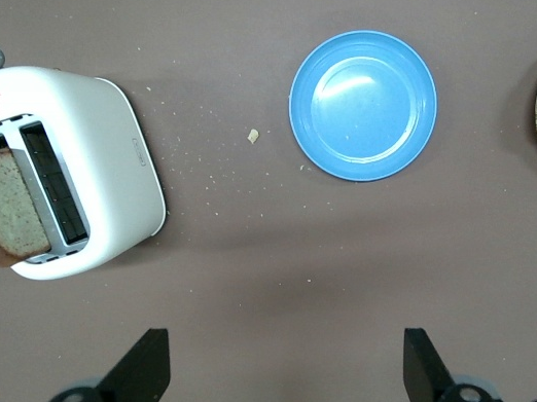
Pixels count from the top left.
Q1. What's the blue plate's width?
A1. 19.7 cm

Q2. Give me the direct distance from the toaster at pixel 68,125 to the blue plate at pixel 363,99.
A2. 35.3 cm

